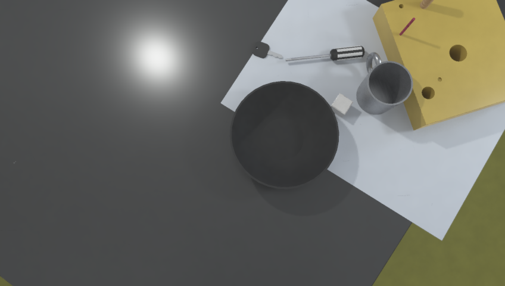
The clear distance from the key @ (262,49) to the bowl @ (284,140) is 2.9 inches.
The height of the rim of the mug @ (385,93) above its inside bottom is 3.2 inches.
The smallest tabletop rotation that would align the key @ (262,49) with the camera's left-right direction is 21°.
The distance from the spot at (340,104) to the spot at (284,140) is 4.4 inches.
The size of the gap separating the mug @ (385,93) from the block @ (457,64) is 0.3 inches.
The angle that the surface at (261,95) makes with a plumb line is 26°.
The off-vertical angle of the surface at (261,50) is 90°.
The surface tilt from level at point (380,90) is 0°.
